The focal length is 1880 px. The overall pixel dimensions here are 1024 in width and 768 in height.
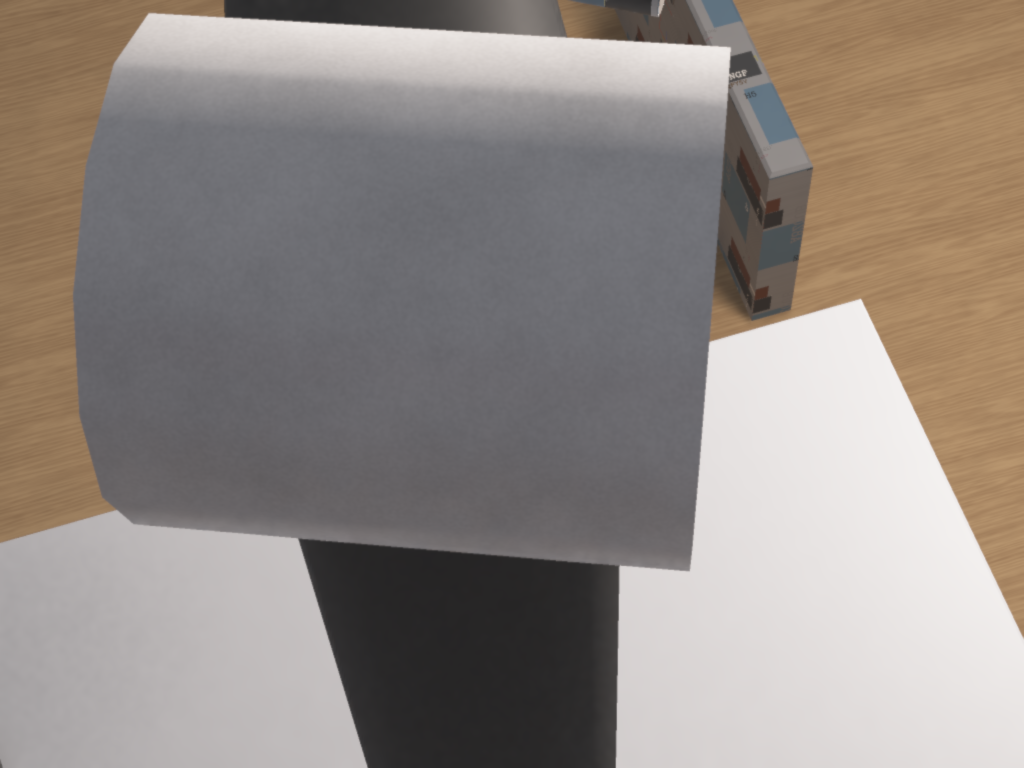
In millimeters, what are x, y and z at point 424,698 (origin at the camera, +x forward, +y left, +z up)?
(414, 19, -69)

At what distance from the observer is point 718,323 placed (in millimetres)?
2122

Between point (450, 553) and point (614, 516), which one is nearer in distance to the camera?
point (614, 516)

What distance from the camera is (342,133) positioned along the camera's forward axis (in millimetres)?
300

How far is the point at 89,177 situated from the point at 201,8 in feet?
7.111

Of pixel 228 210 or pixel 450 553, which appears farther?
pixel 450 553

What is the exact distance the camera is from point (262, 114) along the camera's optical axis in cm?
30.2

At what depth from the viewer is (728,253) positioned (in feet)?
7.006

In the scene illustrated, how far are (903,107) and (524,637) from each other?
1.973m

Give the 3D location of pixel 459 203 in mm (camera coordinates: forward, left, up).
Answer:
(293, 8, 28)

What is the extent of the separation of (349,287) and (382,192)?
0.052ft

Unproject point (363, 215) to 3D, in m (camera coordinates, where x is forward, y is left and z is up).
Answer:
(0.294, 0.023, 0.026)

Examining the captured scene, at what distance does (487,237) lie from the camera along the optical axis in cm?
29.2

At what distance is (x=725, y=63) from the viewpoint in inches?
12.25

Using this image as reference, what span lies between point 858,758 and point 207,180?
67.5 cm

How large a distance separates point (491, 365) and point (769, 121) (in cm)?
166.9

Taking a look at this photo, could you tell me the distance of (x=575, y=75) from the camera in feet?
1.006

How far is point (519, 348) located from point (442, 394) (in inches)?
0.58

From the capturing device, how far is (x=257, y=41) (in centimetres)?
31.6

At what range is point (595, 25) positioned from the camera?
7.716 ft

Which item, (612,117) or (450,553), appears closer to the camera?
(612,117)
